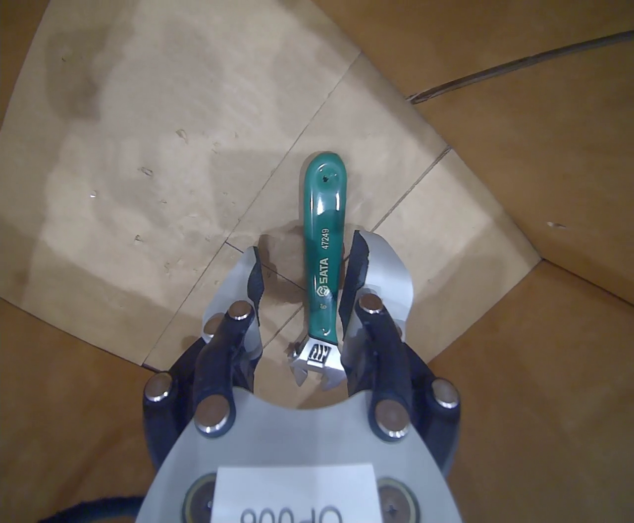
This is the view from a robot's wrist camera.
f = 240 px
[request] camera to the spot at (379, 267) distance pls
a) 2.5 in
b) 1.6 in
c) 1.0 in
d) 3.8 in
[reply] d
[request] Estimate the distance from the camera to the spot at (385, 321).
a) 1.5 in
b) 3.1 in
[reply] b
[request] Compute the depth of the spot at (443, 241) in camera coordinates.
a) 5.5 in
b) 3.7 in
[reply] a
